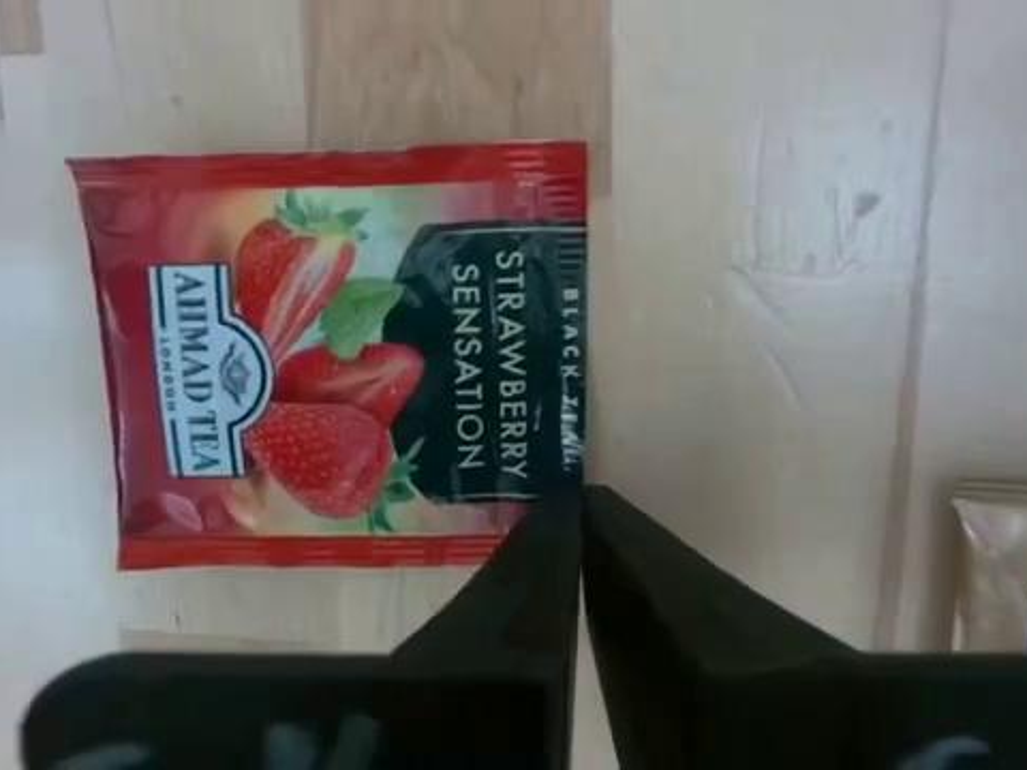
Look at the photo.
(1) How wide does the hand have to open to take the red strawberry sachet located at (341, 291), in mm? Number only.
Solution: 62
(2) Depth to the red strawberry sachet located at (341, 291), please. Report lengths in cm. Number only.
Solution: 8.4
